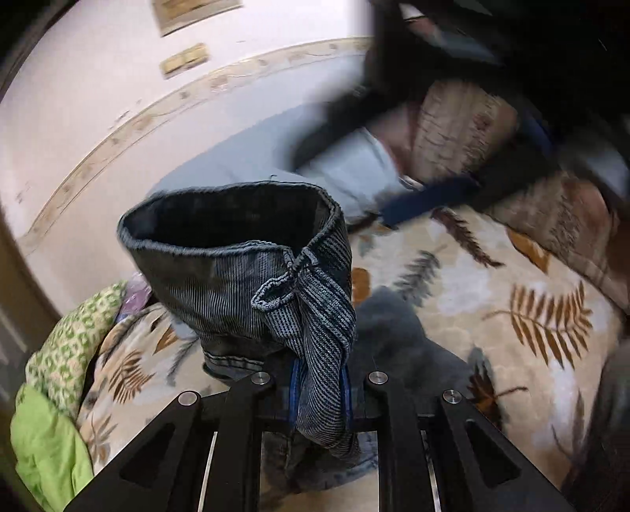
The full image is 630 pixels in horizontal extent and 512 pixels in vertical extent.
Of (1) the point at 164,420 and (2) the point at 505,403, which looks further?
(2) the point at 505,403

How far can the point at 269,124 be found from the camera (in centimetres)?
54.4

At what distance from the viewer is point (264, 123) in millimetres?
546

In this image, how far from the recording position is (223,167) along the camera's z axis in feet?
1.682

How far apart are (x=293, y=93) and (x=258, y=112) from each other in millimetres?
158

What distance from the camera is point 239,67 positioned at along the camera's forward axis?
620mm

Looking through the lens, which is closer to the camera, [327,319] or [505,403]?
[327,319]

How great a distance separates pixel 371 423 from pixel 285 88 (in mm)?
993

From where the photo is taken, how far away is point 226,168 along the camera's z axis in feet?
1.678

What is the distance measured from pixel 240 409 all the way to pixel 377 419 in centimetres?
4.5

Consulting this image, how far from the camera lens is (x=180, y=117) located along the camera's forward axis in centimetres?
63.6

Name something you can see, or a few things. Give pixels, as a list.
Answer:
- pants [252,268]
- brown patterned cushion [461,130]

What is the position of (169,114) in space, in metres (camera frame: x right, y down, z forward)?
(-0.528, -0.548, 0.611)

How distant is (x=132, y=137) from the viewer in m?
0.585

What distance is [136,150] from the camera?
616 millimetres

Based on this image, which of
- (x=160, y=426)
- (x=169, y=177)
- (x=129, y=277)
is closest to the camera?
(x=160, y=426)

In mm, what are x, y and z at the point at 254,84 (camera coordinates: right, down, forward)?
(-234, -673, 676)

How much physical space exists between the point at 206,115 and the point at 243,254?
87.1 cm
